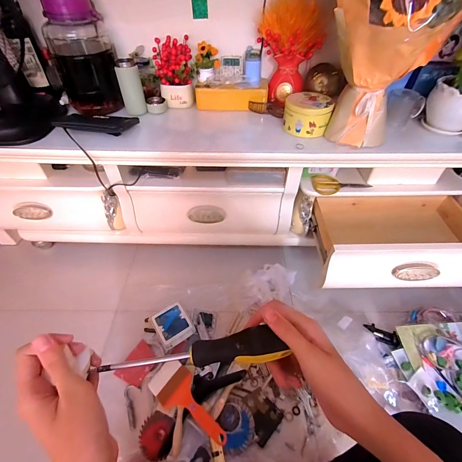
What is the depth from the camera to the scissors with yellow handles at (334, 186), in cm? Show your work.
Edge pixels: (313, 175), (370, 187)
True size across the view ≈ 18.3 cm
Size in the image = sqrt((370 - 313)^2 + (187 - 175)^2) = 58 px
Focal length ≈ 260 px
Distance = focal length * true size / size in the image = 260 * 18.3 / 58 = 82.0 cm
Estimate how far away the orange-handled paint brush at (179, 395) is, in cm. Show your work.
Edge pixels: (163, 364), (222, 446)
True size across the view ≈ 25.6 cm
Size in the image = sqrt((222 - 163)^2 + (446 - 364)^2) = 101 px
Distance = focal length * true size / size in the image = 260 * 25.6 / 101 = 65.9 cm
